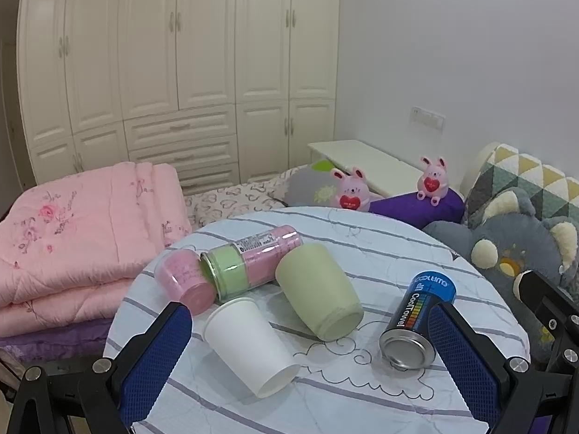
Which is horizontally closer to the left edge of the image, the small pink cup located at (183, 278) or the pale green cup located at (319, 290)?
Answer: The small pink cup.
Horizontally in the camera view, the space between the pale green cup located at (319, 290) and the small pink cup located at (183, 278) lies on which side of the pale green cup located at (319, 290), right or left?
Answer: Left.
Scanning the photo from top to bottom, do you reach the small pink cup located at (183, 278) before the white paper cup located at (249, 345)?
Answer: Yes.
